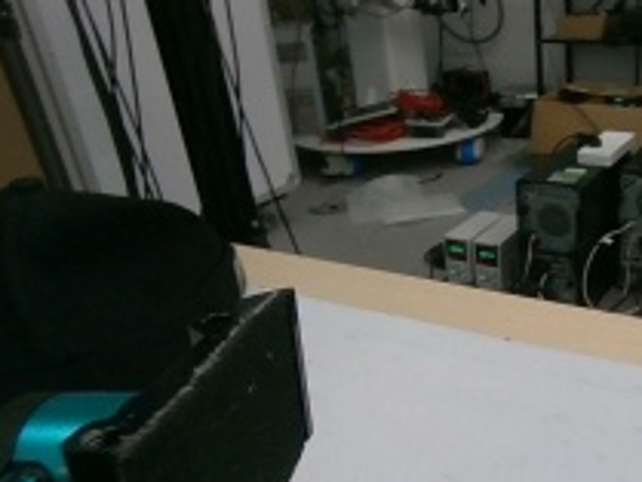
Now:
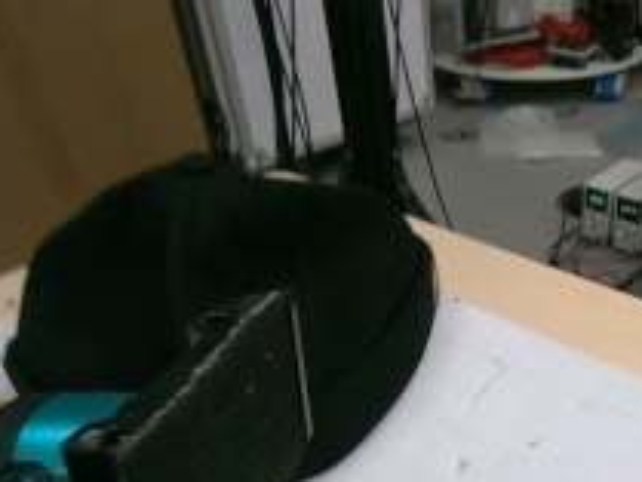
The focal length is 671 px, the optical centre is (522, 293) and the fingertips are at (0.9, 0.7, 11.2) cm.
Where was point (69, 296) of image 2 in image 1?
out of view
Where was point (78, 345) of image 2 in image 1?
out of view
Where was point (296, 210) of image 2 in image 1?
[113, 217]
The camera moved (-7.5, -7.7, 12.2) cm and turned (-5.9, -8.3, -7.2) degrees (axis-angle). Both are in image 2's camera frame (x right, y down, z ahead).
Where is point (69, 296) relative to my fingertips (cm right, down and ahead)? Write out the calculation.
Match in image 1: out of view, so can't triangulate
Estimated depth ≈ 28.6 cm
Right of the camera ≈ -19.5 cm
Down from the camera ≈ 0.1 cm
From the fingertips = (right, down, depth) - fingertips = (-19.5, 0.1, 28.6) - (0.9, 0.7, 11.2) = (-20.4, -0.6, 17.4) cm
Between the fingers? no
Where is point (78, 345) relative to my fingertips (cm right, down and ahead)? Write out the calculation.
Match in image 1: out of view, so can't triangulate
Estimated depth ≈ 27.1 cm
Right of the camera ≈ -18.1 cm
Down from the camera ≈ 2.1 cm
From the fingertips = (right, down, depth) - fingertips = (-18.1, 2.1, 27.1) - (0.9, 0.7, 11.2) = (-19.0, 1.4, 15.9) cm
Between the fingers? no
